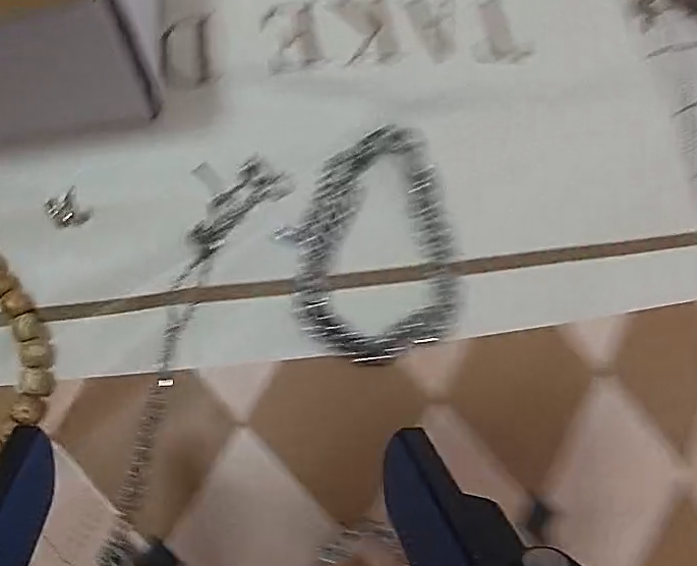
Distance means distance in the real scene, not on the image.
Query: Distance of pixel [580, 26] relative to pixel [230, 60]?
Result: 5.5 inches
Query: Where along the depth axis is pixel [476, 124], counting from the camera?
Result: 8.3 inches
Query: Has pixel [269, 286] got more than 18 inches of space between it and the camera?
Result: No
